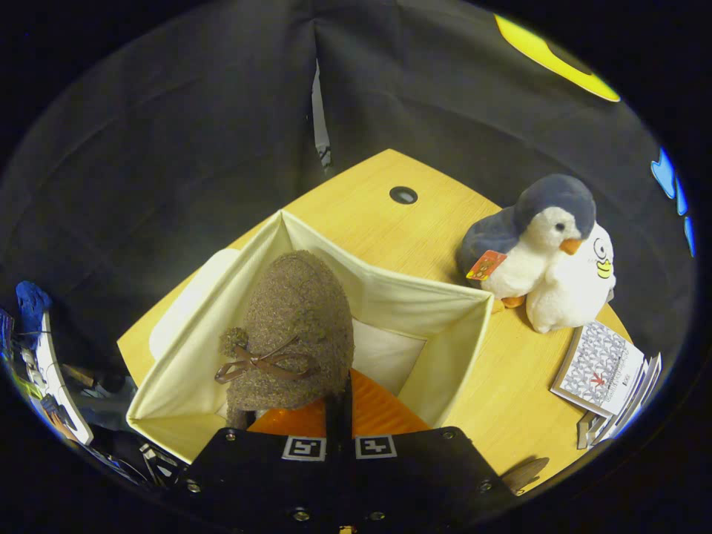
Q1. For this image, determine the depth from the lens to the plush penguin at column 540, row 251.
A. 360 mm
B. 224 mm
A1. B

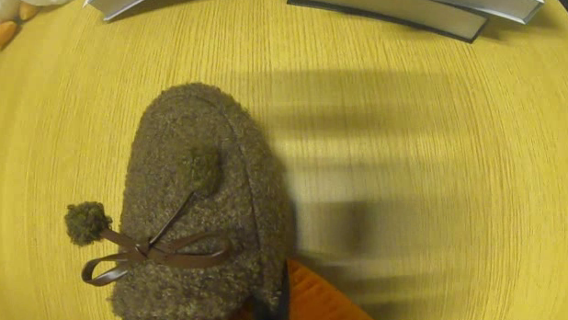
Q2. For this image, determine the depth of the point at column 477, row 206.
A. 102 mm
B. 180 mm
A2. B

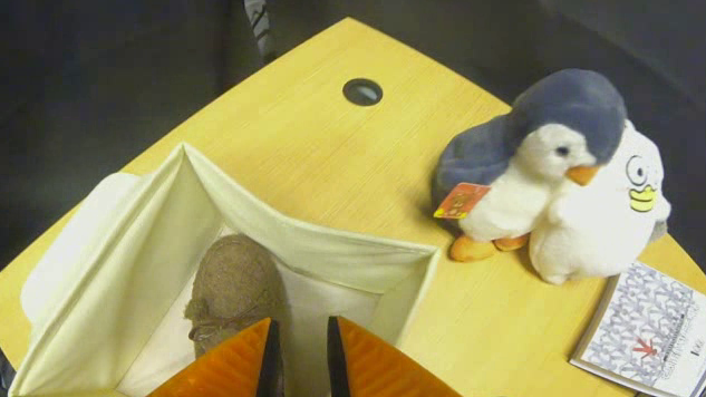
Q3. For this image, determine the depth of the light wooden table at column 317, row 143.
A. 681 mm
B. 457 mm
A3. B

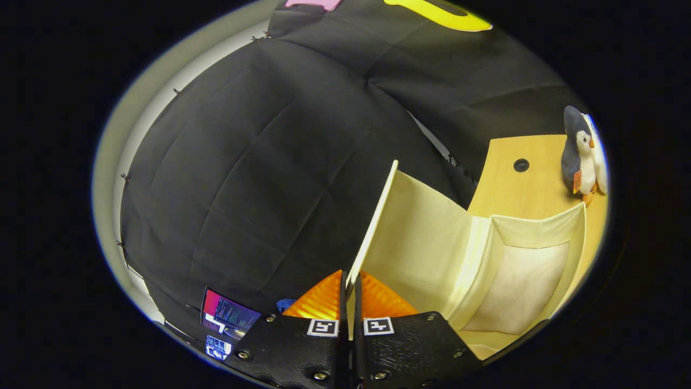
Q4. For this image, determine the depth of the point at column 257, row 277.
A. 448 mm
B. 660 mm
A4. B

